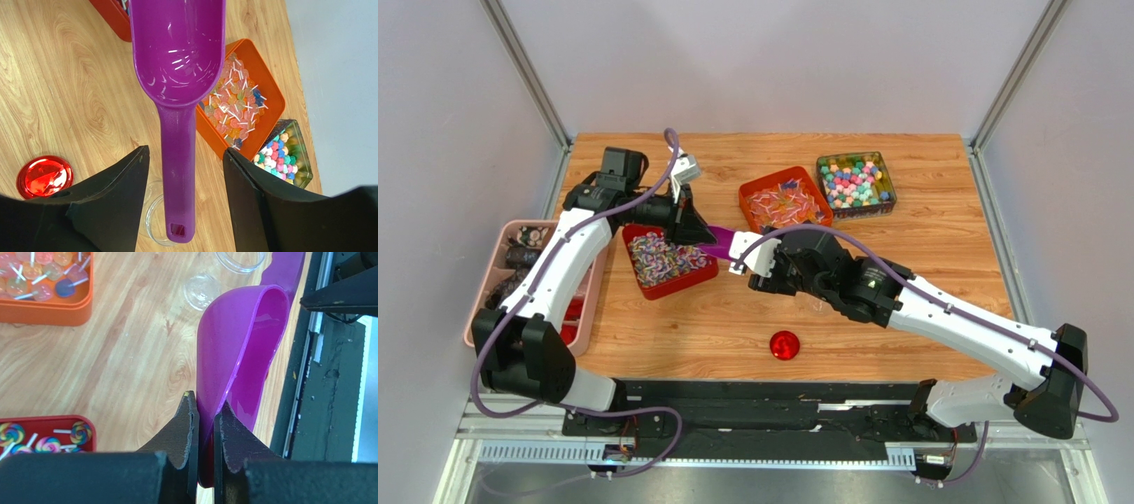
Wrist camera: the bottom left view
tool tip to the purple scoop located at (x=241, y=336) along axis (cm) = 0.7
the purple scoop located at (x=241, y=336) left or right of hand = right
